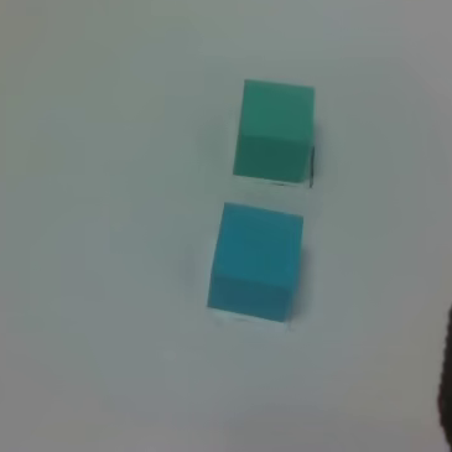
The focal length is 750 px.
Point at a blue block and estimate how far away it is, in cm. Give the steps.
Pixel: (259, 244)
Edges: (247, 313), (268, 210)
Apparent span = sqrt((268 - 247)^2 + (313 - 210)^2) = 105 px
True span: about 5.2 cm
Depth = focal length * true span / apparent span = 750 * 5.2 / 105 = 37.1 cm
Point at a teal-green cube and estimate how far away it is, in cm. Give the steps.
Pixel: (276, 126)
Edges: (270, 180), (282, 84)
Apparent span = sqrt((282 - 270)^2 + (180 - 84)^2) = 97 px
True span: about 5.5 cm
Depth = focal length * true span / apparent span = 750 * 5.5 / 97 = 42.5 cm
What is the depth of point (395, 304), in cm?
38.7
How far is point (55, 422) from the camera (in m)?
0.344
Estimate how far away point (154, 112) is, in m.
0.463
